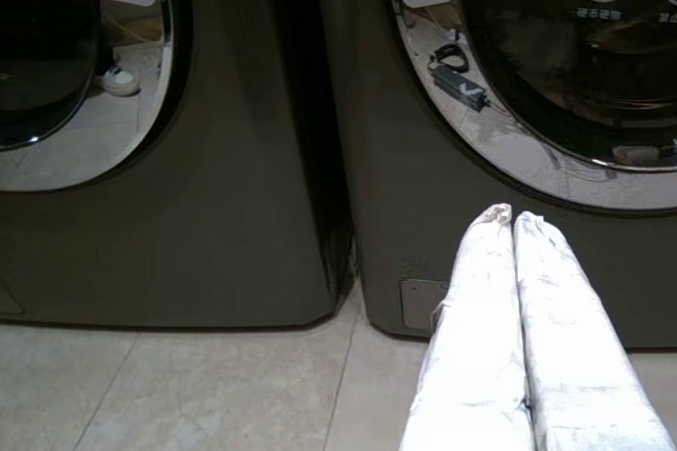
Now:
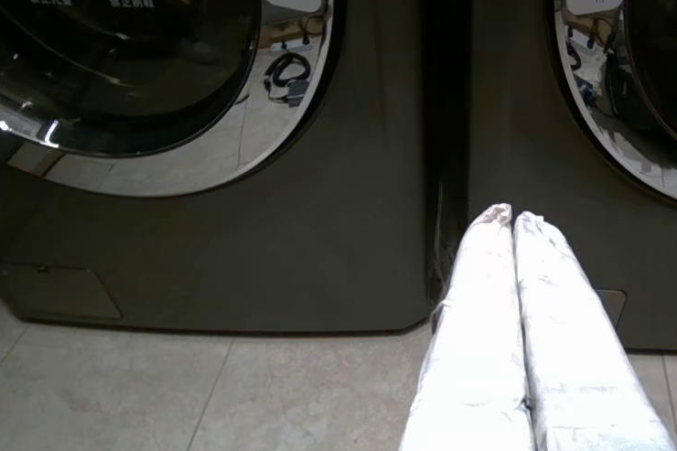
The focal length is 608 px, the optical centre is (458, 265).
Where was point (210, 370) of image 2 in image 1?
[111, 365]
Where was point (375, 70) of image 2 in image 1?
[231, 63]
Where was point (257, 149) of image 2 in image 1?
[120, 142]
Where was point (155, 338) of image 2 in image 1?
[59, 333]
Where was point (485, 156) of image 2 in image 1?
[355, 151]
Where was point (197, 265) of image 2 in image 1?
[88, 259]
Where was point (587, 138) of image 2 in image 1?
[451, 135]
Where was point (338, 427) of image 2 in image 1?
[230, 422]
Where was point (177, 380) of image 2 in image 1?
[77, 374]
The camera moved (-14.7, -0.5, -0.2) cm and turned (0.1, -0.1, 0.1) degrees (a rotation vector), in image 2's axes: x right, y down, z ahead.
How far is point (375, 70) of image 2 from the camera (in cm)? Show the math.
Match in image 1: (231, 63)
Lens distortion: small
Corrected for the turn = (231, 63) rotated by (-0.1, 0.1, -0.1) degrees = (232, 65)
Disparity in x = 232 - 375 = -143 px
Pixels from centre = 232 - 458 = -226 px
Depth = (focal length * move right - pixels from centre * move ahead) / disparity = (608 * (-14.7) - (-226) * (-0.2)) / (-143) = (-8937.6 - 45.2) / (-143) = -8982.8 / (-143) = 62.8 cm
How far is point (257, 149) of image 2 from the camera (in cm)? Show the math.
Match in image 1: (120, 142)
Lens distortion: small
Corrected for the turn = (120, 142) rotated by (-0.1, 0.1, -0.1) degrees = (121, 144)
Disparity in x = 121 - 257 = -136 px
Pixels from centre = 121 - 458 = -337 px
Depth = (focal length * move right - pixels from centre * move ahead) / disparity = (608 * (-14.7) - (-337) * (-0.2)) / (-136) = (-8937.6 - 67.4) / (-136) = -9005 / (-136) = 66.2 cm
